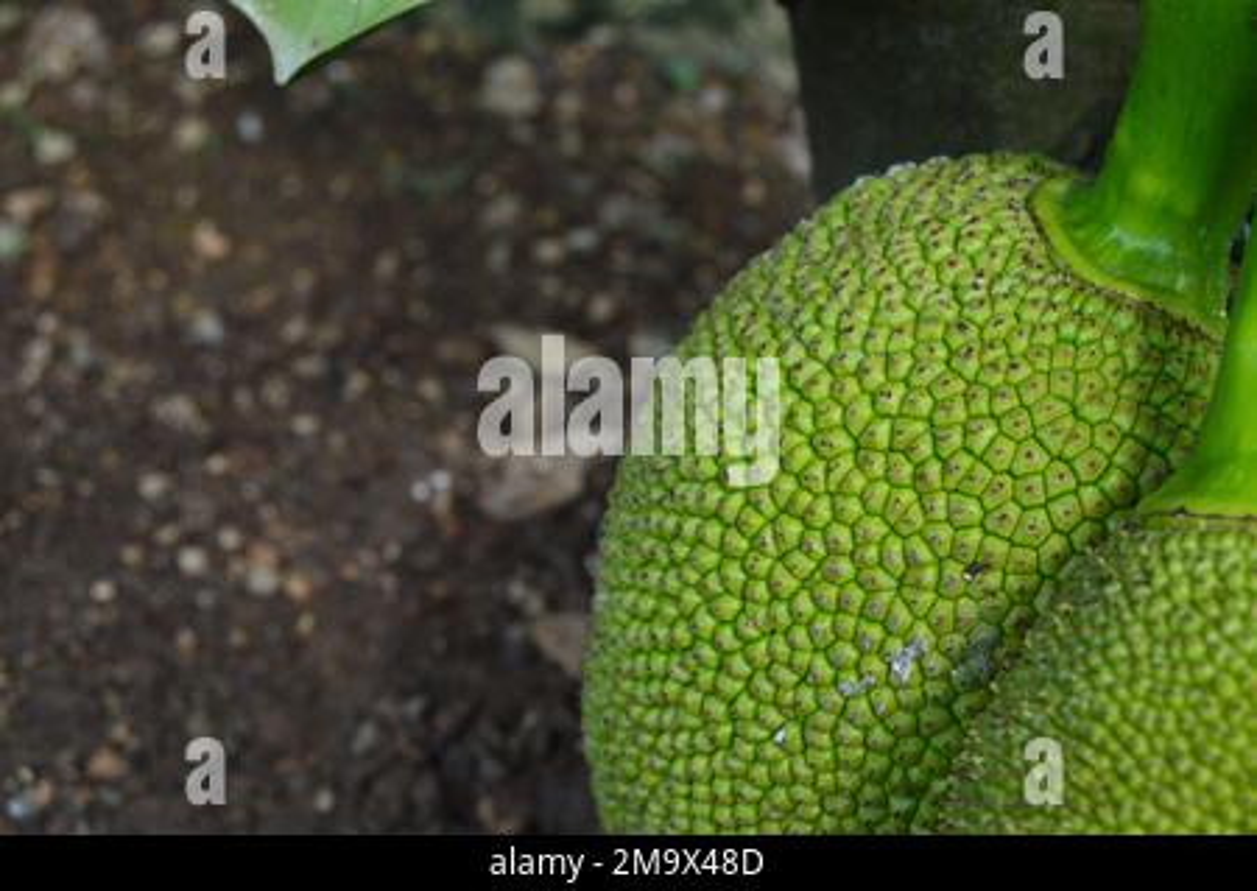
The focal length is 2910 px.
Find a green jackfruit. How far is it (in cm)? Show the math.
Position in the image: (875, 509)
Opposite edges: (646, 828), (1060, 174)
Apparent span = √((1060 - 646)² + (828 - 174)²) = 774 px
Real span ≈ 30.0 cm
Distance from the camera = focal length × real span / apparent span = 2910 × 30.0 / 774 = 112.8 cm
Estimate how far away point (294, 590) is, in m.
1.486
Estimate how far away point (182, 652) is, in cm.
144.6
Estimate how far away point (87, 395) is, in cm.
156.4
